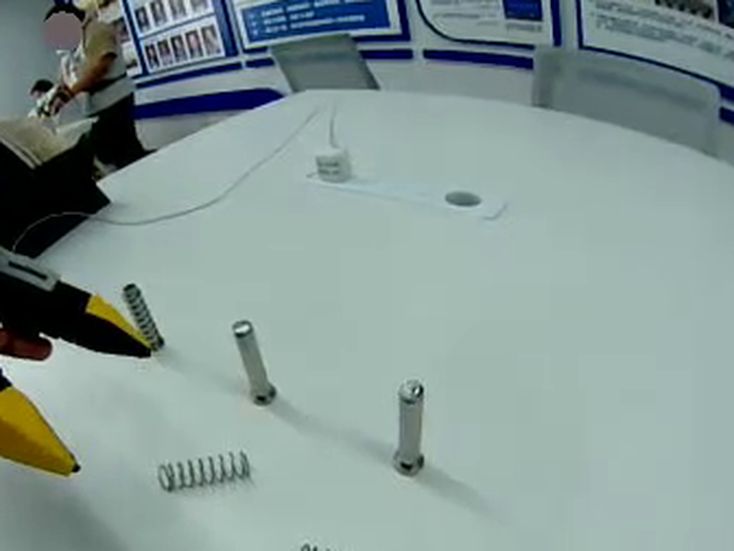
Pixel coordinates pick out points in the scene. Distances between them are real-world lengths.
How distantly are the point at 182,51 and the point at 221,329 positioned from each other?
338.9 centimetres

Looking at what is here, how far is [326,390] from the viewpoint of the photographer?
283 mm

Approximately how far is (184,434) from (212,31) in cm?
320.0

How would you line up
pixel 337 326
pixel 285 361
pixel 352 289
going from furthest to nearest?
pixel 352 289 → pixel 337 326 → pixel 285 361

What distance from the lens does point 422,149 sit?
2.201 feet

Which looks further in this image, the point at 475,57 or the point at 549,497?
the point at 475,57

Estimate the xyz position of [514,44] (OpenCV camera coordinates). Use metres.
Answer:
(0.713, -1.085, 1.875)

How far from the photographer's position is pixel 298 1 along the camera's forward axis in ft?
7.59

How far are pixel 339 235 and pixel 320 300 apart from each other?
0.11 metres

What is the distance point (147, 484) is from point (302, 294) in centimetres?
19.7

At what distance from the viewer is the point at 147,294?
404 millimetres

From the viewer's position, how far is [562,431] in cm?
24.3

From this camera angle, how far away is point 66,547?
0.599 feet

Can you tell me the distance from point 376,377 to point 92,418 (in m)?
0.20

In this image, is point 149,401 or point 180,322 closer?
point 149,401

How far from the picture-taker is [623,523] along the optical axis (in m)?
0.19

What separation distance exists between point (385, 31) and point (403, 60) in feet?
0.59

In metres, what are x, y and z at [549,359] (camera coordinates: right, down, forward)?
(0.126, 0.051, 0.293)

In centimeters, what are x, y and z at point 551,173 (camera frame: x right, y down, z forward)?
(25.0, -14.4, 58.0)

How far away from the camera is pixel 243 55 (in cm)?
274.6

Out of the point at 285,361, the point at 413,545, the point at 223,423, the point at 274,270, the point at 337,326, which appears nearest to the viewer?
the point at 413,545

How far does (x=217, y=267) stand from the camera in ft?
1.40
